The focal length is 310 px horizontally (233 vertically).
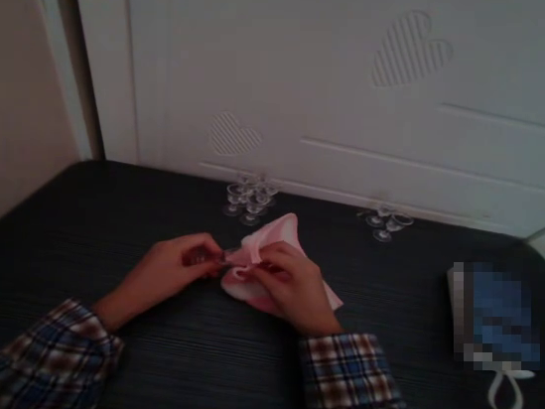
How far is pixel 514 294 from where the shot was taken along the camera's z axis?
1.246ft

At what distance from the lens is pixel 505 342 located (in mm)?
379

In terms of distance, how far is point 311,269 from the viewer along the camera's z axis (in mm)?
327

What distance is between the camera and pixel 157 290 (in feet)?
1.000

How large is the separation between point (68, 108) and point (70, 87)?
4.0 cm

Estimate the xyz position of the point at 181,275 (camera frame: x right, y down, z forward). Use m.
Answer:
(-0.092, 0.094, 0.318)

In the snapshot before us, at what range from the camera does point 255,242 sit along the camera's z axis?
0.323 meters

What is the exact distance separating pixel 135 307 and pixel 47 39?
15.71 inches

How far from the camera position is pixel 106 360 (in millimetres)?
256

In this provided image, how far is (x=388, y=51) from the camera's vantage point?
32.8 cm

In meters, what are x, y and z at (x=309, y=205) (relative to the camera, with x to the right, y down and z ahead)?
(0.063, 0.000, 0.545)

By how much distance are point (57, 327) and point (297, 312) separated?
0.672ft

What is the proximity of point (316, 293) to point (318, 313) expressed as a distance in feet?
0.086

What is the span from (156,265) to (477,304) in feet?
1.193

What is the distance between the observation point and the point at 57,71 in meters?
0.368

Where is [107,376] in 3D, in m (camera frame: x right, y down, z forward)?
(-0.136, 0.187, 0.265)

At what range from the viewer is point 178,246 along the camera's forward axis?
0.321 m
